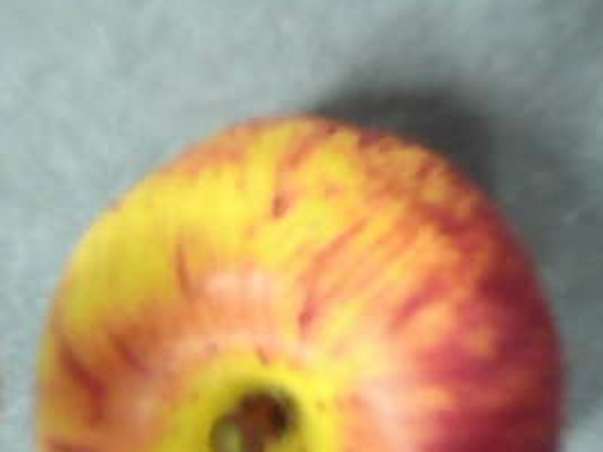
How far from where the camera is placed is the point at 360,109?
7.17 inches

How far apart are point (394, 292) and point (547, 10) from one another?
0.078 m

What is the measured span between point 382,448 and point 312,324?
0.057ft

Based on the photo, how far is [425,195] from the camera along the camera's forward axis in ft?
0.438

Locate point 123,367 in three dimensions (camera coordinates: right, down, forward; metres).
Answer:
(-0.022, 0.018, 0.130)

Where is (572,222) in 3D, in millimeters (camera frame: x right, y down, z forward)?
(49, -1, 180)

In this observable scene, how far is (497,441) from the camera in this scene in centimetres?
12.4

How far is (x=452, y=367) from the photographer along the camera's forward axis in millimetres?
123

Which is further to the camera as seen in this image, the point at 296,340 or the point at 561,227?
the point at 561,227

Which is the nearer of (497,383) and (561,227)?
(497,383)

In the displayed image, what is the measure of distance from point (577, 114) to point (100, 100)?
0.283 feet

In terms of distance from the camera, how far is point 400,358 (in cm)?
12.3

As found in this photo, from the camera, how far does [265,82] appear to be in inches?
7.23

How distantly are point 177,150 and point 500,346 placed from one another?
0.083 metres

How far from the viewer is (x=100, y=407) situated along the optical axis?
13.2 centimetres

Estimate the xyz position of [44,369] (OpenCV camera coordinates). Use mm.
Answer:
(-34, 19, 140)

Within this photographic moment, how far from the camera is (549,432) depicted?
0.430 ft

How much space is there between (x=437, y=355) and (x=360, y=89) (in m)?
0.072

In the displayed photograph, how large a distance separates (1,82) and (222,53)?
0.041 metres

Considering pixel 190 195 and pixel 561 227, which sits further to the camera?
pixel 561 227

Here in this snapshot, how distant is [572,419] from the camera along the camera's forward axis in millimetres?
184
